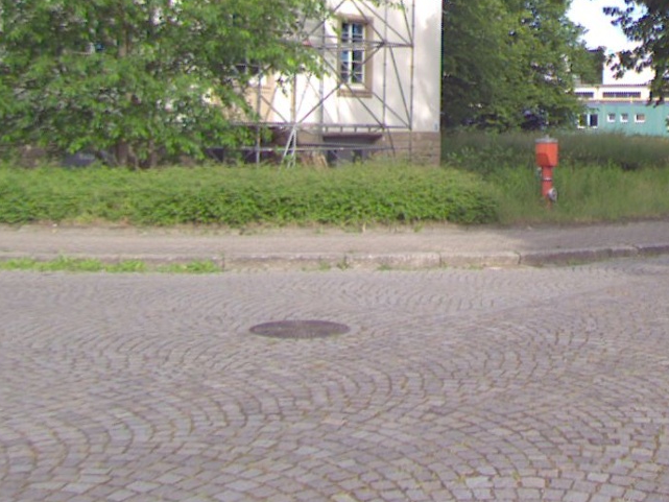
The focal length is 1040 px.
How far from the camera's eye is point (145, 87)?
51.4 ft

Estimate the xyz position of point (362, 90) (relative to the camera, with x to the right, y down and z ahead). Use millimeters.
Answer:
(817, -4396, 29472)

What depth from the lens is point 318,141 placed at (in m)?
28.4

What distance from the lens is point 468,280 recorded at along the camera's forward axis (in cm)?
1067

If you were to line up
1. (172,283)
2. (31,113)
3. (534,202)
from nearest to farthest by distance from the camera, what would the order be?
(172,283) < (534,202) < (31,113)

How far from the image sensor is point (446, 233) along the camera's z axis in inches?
532

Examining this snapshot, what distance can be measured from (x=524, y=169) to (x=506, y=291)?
7.96 m

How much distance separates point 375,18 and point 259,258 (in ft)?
62.2

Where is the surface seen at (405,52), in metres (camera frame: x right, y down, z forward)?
(2.14, -5.73, 30.88)

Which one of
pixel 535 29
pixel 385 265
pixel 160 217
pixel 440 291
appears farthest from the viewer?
pixel 535 29

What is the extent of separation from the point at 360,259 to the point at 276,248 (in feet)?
3.36

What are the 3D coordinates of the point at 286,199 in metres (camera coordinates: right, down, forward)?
(-0.60, -0.66, 13.95)

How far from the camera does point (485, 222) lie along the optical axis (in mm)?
14210

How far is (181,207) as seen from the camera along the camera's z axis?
1384 centimetres

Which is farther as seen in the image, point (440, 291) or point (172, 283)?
point (172, 283)

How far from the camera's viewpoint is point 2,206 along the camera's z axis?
1429 cm

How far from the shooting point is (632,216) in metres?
15.3

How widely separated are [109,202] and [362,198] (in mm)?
3283

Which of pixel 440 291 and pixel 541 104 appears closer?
pixel 440 291

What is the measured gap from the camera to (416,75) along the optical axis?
103 feet

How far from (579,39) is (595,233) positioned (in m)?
52.8

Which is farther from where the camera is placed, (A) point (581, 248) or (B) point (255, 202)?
(B) point (255, 202)

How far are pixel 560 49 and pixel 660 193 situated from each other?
4613 cm
